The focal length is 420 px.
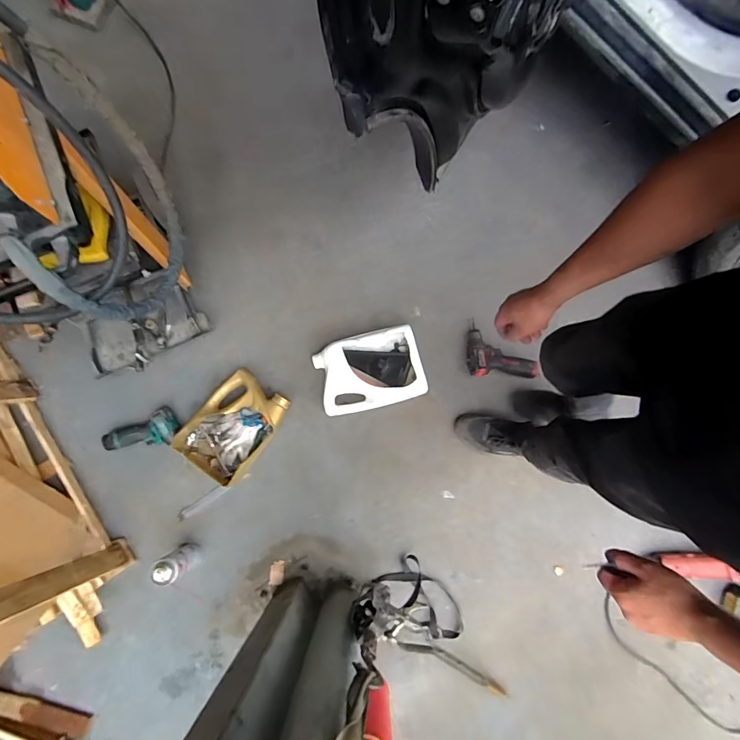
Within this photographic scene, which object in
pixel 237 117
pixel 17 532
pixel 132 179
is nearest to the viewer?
pixel 17 532

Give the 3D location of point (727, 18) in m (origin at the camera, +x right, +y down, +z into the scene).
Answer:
(0.822, -0.810, 0.972)

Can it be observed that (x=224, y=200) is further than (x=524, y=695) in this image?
Yes

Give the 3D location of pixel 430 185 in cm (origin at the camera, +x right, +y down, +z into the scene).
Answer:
(13.6, -41.6, 95.1)

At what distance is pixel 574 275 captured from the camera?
53.1cm

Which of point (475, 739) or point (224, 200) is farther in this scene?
point (224, 200)

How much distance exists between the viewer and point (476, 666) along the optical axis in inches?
44.13

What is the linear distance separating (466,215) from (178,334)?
3.180 ft

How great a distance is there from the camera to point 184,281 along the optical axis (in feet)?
4.011

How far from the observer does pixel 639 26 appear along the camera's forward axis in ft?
3.455

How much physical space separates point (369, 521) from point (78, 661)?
2.895 ft

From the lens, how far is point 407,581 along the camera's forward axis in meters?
1.172

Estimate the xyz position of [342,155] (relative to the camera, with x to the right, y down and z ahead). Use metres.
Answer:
(-0.095, -0.730, 1.438)

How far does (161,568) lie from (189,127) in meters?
1.361

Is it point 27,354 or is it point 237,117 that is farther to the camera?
point 237,117

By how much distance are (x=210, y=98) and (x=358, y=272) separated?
775 millimetres

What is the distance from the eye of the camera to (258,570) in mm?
1186

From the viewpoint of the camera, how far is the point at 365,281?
1326mm

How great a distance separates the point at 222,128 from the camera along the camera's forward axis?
142.3 cm

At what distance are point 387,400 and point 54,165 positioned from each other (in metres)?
0.881

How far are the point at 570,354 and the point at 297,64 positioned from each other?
1.253 metres

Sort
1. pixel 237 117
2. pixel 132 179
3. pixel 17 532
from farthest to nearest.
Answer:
pixel 237 117 > pixel 132 179 > pixel 17 532

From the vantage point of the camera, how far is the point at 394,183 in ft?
4.699
